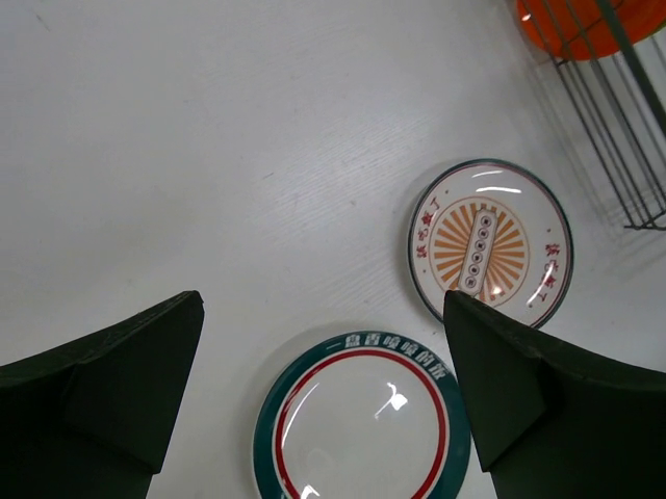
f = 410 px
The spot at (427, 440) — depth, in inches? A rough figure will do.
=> About 15 in
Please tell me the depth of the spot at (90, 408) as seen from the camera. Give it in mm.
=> About 83 mm
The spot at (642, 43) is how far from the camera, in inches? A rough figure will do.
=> About 18 in
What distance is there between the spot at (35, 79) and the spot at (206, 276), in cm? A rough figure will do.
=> About 22 cm
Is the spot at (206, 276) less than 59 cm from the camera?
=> Yep
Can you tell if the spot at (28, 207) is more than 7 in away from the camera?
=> Yep
